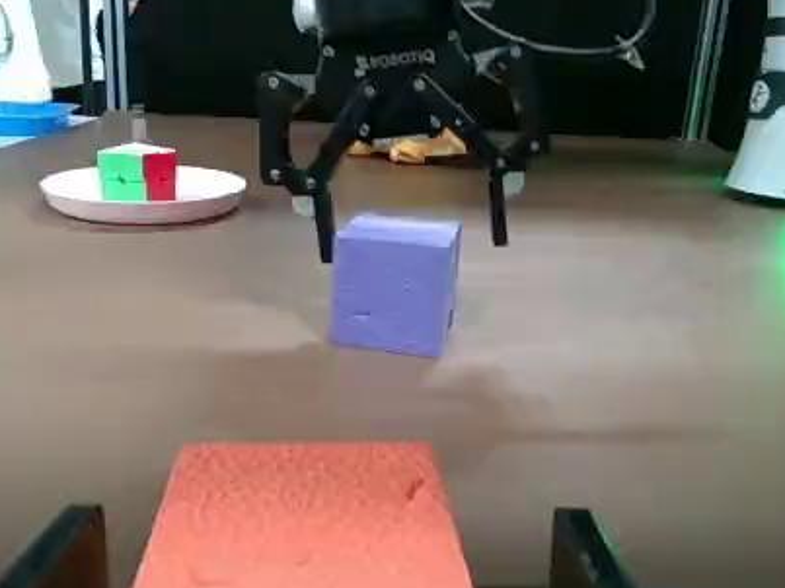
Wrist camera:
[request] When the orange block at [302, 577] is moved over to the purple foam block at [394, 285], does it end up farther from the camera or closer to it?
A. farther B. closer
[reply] A
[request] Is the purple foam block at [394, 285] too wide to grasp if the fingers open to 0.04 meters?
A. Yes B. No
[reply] A
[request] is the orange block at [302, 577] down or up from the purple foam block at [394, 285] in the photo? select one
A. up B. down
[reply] B
